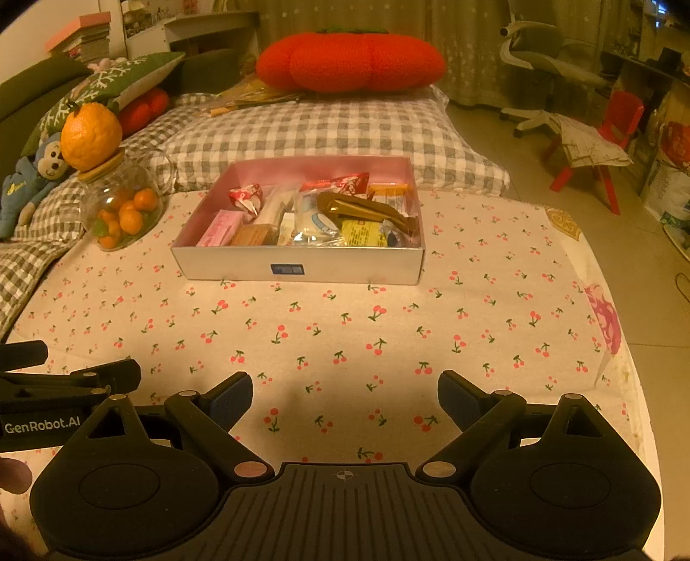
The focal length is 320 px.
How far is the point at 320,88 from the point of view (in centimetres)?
47.9

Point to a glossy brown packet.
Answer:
[367,209]

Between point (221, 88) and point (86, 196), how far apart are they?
2.011 ft

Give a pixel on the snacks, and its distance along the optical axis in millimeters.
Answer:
[319, 216], 311 millimeters

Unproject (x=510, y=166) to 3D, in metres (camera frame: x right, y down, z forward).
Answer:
(0.699, -0.556, 1.163)

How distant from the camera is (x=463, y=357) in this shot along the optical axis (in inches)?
9.95

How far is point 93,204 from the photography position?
1.134ft

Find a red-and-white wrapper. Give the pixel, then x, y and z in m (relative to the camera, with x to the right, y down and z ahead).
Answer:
(246, 196), at (-0.124, -0.125, 0.374)

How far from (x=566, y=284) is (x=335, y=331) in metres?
0.260

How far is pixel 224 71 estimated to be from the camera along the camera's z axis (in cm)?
72.5

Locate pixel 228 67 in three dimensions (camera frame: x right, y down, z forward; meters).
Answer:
(-0.349, -0.683, 0.732)

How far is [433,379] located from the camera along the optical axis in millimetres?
242

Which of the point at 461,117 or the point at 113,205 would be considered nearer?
the point at 113,205

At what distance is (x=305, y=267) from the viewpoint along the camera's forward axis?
0.981ft

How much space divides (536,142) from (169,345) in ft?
6.033

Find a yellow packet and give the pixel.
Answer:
[362, 233]

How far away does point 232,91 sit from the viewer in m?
0.511

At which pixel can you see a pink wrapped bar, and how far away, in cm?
[220,229], 33.8 cm

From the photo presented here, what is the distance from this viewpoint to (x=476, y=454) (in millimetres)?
61

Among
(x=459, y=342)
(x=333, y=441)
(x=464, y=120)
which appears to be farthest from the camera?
(x=464, y=120)

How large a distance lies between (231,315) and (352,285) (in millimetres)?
120

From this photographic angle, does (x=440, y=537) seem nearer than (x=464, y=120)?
Yes
